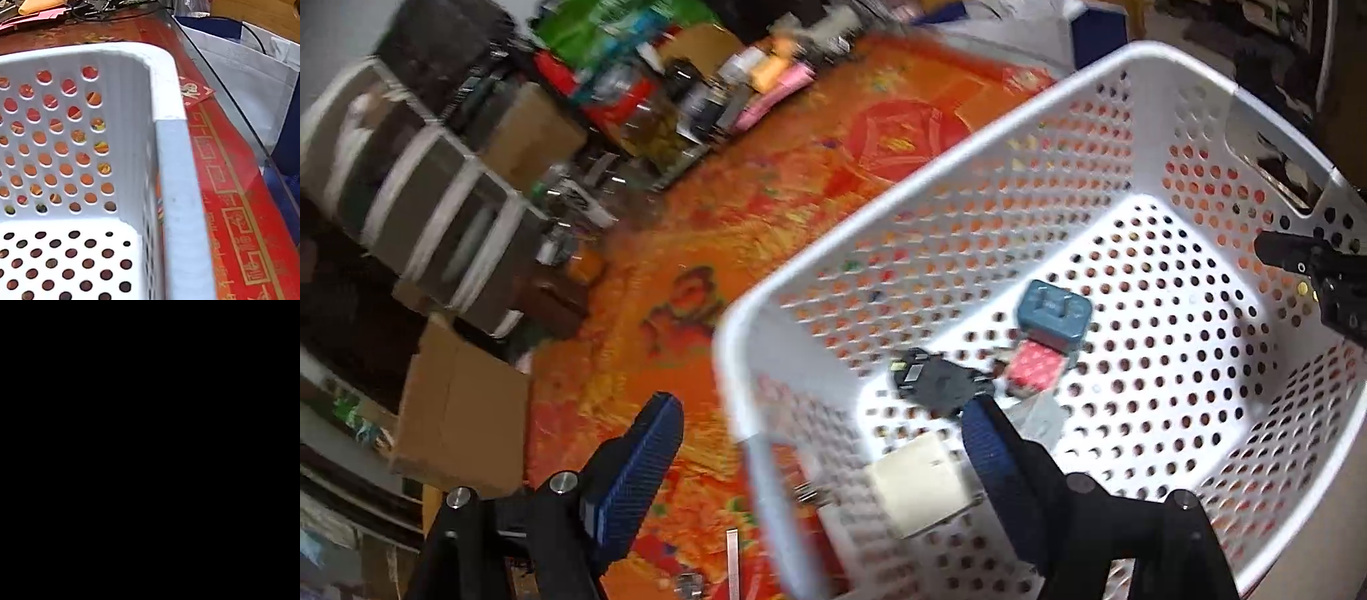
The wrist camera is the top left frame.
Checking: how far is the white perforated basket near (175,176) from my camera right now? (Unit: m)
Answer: 0.098 m
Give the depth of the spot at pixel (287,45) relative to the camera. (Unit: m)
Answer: 0.577 m
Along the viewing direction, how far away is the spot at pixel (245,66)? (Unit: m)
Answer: 0.508 m
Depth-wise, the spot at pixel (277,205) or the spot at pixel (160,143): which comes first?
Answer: the spot at pixel (160,143)
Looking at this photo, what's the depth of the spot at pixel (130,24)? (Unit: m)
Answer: 0.578 m
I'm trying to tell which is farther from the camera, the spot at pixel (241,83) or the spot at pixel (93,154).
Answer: the spot at pixel (241,83)
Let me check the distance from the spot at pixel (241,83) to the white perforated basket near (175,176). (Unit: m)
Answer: 0.455 m
